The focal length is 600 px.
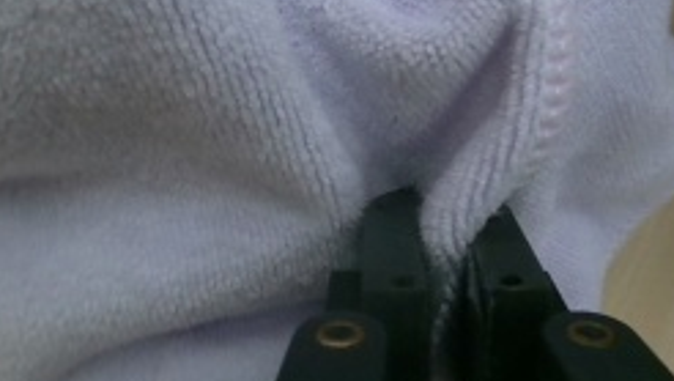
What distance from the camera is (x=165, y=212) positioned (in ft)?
0.32

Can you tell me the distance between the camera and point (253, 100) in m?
0.09

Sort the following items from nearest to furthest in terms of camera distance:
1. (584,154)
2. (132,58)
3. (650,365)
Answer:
(650,365) → (132,58) → (584,154)

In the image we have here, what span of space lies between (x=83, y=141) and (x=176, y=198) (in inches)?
0.64

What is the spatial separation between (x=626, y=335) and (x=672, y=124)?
6.8cm

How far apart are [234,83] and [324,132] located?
0.02 meters

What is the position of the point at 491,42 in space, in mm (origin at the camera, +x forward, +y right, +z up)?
(90, 24, 23)

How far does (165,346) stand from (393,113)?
5.4cm

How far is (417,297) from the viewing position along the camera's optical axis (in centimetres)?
7.6

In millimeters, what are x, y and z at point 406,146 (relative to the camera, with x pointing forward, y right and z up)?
(99, 12, 7)

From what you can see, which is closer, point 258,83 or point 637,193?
point 258,83

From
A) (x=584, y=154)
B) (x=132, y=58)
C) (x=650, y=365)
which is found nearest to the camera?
(x=650, y=365)

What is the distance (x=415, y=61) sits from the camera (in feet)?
0.30

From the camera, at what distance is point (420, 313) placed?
7.6cm

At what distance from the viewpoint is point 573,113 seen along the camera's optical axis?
9.7 centimetres

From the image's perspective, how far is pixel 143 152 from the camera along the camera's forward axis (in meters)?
0.10

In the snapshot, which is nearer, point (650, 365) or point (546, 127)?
point (650, 365)

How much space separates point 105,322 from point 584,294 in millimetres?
89

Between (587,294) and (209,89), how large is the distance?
0.08 m

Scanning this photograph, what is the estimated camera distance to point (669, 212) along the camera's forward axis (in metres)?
0.19

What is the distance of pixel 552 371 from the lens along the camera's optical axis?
65mm

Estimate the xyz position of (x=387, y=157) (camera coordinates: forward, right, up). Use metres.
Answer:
(0.100, 0.009, 0.006)
